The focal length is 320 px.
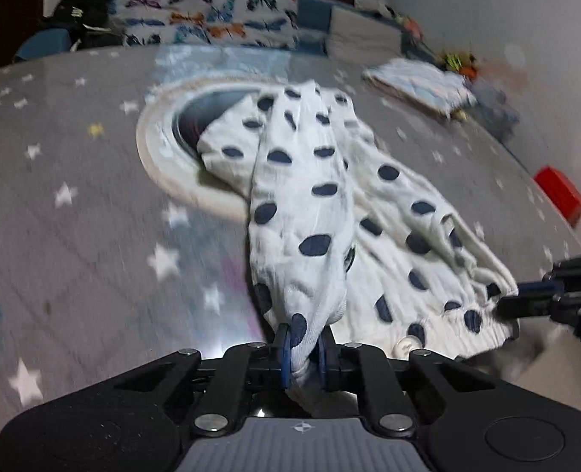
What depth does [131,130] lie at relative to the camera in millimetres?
296

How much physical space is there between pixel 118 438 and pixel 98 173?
259 mm

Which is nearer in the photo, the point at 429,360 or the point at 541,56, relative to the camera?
the point at 429,360

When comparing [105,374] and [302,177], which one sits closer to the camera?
[105,374]

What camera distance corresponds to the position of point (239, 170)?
0.852 ft

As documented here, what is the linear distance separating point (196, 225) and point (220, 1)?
1.86 m

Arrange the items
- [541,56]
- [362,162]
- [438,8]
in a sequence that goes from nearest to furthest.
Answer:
[362,162] → [541,56] → [438,8]

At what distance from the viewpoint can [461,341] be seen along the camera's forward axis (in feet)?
0.62

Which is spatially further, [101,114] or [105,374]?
[101,114]

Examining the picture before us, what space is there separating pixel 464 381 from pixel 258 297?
141mm

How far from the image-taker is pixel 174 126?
12.72 inches

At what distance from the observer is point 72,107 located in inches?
11.92

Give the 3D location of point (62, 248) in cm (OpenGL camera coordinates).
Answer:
(-16.7, -0.6, -18.7)

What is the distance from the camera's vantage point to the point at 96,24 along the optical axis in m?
1.04

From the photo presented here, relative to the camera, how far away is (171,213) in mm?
236

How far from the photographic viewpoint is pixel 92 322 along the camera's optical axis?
6.41 inches

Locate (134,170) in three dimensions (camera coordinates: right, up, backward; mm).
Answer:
(-140, 61, -258)

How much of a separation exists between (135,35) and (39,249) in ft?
5.44

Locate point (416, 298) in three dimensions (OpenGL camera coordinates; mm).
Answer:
(89, -44, -208)

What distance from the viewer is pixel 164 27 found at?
1.34 meters

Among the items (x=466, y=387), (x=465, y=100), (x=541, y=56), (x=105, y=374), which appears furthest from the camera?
(x=541, y=56)

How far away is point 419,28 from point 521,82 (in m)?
1.04

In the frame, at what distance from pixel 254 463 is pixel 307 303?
0.11 meters
